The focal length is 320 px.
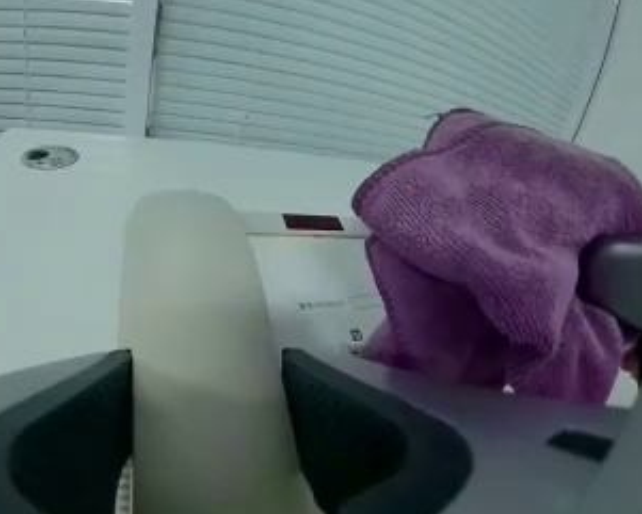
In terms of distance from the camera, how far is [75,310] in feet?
0.551

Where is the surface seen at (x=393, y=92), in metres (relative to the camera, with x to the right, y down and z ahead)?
(0.141, -0.281, 0.540)

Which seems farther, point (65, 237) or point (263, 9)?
point (263, 9)

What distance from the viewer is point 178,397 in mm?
85

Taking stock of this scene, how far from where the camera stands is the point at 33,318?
0.149 m

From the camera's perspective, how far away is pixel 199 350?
9.4cm

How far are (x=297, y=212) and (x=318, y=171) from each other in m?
0.150

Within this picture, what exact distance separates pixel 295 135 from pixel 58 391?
521 millimetres

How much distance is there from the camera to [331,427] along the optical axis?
8.3 cm

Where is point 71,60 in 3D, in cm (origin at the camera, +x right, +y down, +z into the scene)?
(-31.6, -25.6, 28.5)

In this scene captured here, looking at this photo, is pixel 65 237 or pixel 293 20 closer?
pixel 65 237

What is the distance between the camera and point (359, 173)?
0.550 metres

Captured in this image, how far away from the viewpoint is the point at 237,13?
0.355m

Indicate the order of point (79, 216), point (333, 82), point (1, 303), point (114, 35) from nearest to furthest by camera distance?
1. point (1, 303)
2. point (79, 216)
3. point (114, 35)
4. point (333, 82)

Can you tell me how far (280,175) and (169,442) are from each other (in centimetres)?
39.4

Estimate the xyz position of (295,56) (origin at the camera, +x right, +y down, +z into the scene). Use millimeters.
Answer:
(-24, -299, 431)

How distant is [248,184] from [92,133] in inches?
9.91

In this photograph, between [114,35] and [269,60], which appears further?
[269,60]

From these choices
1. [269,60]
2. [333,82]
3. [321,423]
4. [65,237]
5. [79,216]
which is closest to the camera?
[321,423]

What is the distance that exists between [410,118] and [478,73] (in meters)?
0.180

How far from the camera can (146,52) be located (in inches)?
12.37

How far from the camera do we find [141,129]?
0.379m

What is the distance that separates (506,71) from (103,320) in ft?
2.662
